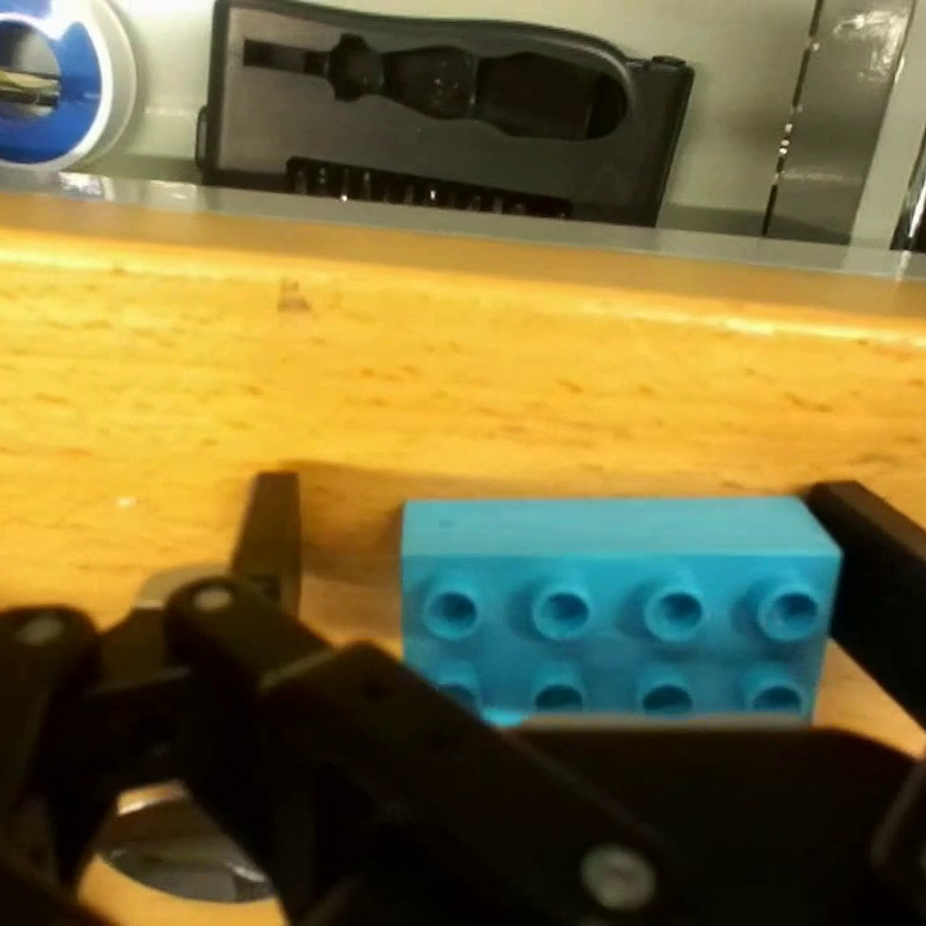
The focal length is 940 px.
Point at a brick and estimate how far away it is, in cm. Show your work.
Location: (621, 592)
Edges: (402, 612), (833, 609)
Size in pixels = sqrt((833 - 402)**2 + (612 - 609)**2) = 431 px
Physical size ~ 6.4 cm
Distance = focal length * physical size / size in pixels = 940 * 6.4 / 431 = 14.0 cm
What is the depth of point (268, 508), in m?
0.142
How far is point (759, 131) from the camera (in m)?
0.284
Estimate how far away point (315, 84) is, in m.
0.271
